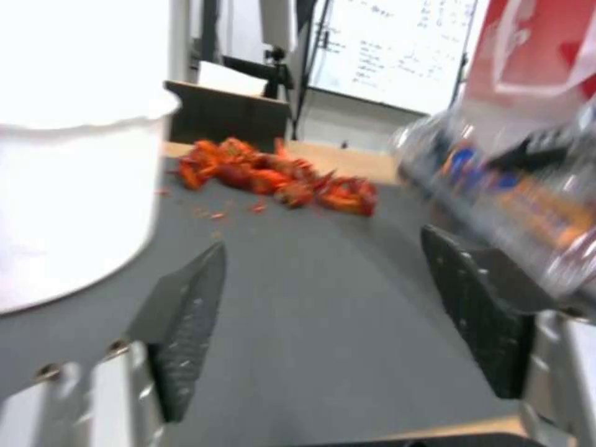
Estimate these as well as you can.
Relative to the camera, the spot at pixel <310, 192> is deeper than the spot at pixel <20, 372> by 24.7 cm.
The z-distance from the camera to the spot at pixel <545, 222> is 23.2 cm.
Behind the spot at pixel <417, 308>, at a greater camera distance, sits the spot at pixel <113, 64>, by 32.5 cm.
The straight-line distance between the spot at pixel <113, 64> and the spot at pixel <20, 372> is 57.4 cm.
